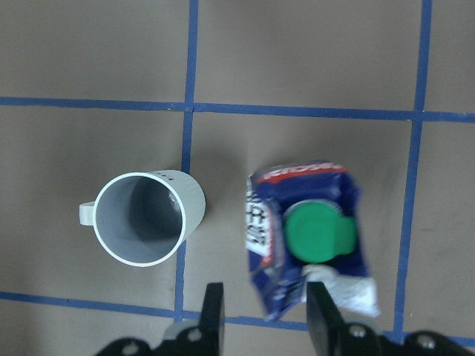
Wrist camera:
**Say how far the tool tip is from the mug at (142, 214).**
approximately 25.8 centimetres

